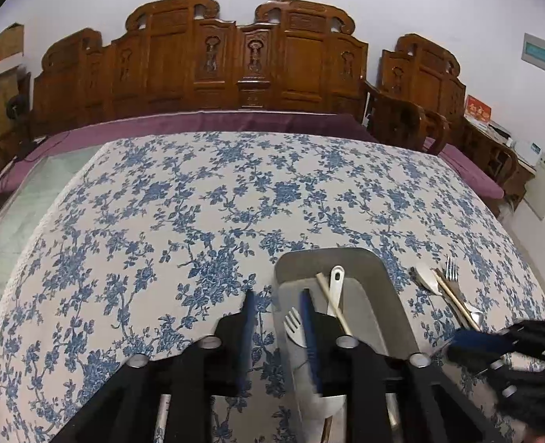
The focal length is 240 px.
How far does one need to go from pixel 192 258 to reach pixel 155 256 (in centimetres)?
5.1

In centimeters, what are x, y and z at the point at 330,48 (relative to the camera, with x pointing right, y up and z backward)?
(29.5, 91.5, -100.6)

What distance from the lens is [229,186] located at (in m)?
0.41

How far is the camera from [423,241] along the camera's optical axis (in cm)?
35.4

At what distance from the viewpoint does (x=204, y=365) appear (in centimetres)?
6.6

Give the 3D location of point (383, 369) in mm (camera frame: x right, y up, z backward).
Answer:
(35, -46, -60)

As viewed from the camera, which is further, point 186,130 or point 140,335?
point 186,130

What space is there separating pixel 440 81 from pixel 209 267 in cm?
168.3

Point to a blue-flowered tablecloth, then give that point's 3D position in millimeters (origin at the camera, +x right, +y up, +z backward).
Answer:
(208, 213), at (-97, 13, -359)

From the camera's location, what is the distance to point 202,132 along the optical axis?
58.3cm

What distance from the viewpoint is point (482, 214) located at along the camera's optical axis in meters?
0.46

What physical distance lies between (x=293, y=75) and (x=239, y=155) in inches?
33.48

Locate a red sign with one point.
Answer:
(478, 109)

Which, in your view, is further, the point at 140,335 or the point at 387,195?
the point at 387,195

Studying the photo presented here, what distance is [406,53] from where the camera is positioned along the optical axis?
100.1 centimetres

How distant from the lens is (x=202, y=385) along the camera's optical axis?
0.187ft

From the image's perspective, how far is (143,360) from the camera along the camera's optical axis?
2.52 inches

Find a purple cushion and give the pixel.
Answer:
(216, 120)

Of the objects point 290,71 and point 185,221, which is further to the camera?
point 290,71
